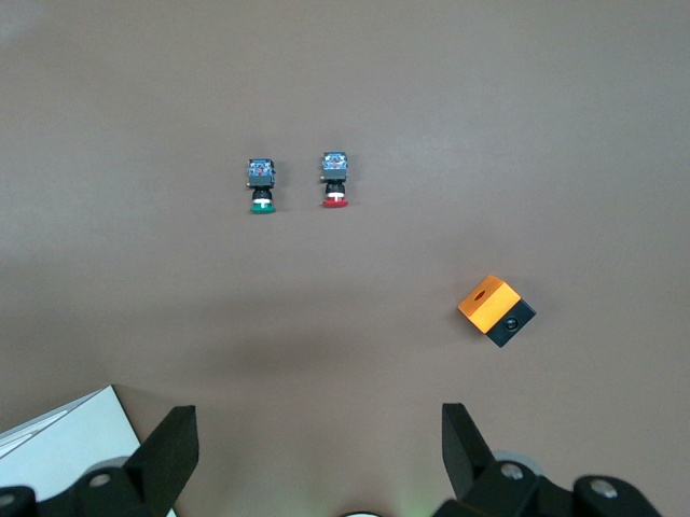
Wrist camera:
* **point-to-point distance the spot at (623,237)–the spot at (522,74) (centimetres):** 29.3
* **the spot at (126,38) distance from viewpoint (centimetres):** 63.9
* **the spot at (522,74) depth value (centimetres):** 61.6
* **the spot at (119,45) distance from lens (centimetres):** 64.1
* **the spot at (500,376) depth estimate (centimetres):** 67.2
